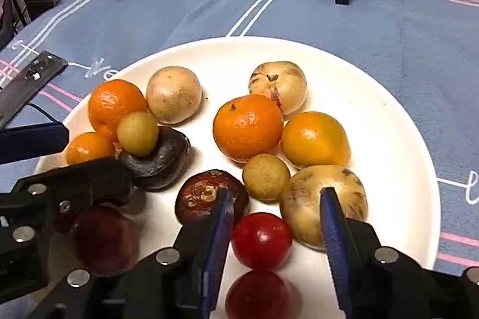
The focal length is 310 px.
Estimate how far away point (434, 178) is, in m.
0.15
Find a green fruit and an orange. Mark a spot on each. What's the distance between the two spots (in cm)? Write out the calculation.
Green fruit: pixel (137, 132), depth ~ 16.8 cm
Orange: pixel (247, 127), depth ~ 17.7 cm
Difference in the image plane ~ 6.4 cm
Depth difference = 17.7 - 16.8 = 0.9 cm
Total distance = sqrt(difference in the image plane**2 + depth difference**2) = sqrt(6.4**2 + 0.9**2) = 6.5 cm
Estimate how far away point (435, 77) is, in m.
0.25
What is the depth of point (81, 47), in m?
0.32
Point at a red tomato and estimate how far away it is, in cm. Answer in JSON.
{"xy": [258, 298], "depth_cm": 11.8}
